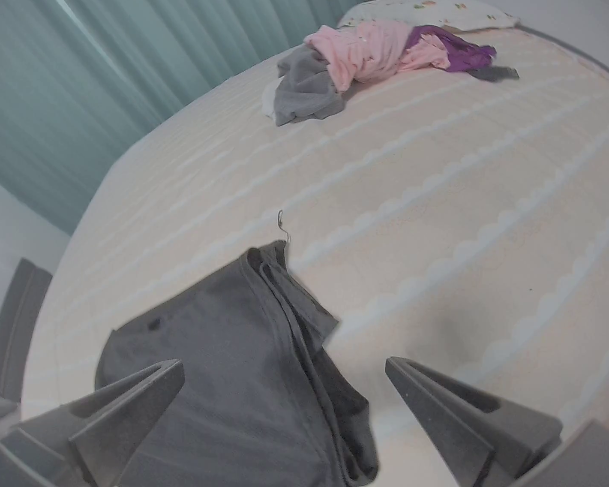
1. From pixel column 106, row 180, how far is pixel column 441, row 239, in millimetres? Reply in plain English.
The actual distance between pixel column 106, row 180 and pixel column 441, row 239 is close to 1373 mm.
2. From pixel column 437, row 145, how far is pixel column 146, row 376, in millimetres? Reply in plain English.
The actual distance between pixel column 437, row 145 and pixel column 146, row 376 is close to 322 mm.
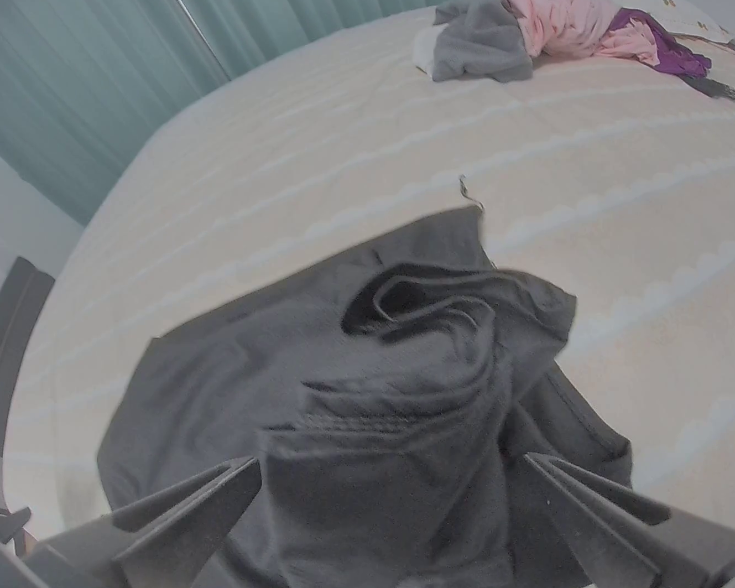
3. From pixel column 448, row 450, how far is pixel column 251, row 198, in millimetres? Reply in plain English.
The actual distance between pixel column 448, row 450 and pixel column 251, row 198 is close to 305 mm.
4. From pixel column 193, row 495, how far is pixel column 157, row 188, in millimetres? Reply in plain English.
The actual distance between pixel column 193, row 495 and pixel column 157, row 188 is close to 610 mm.
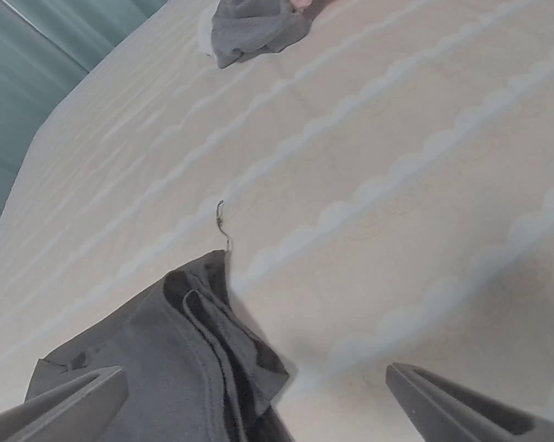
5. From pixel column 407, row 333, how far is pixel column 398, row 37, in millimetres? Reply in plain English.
The actual distance between pixel column 407, row 333 and pixel column 398, row 37 is close to 249 mm.
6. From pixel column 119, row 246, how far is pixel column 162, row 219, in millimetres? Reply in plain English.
The actual distance between pixel column 119, row 246 and pixel column 162, row 219 is close to 68 mm.
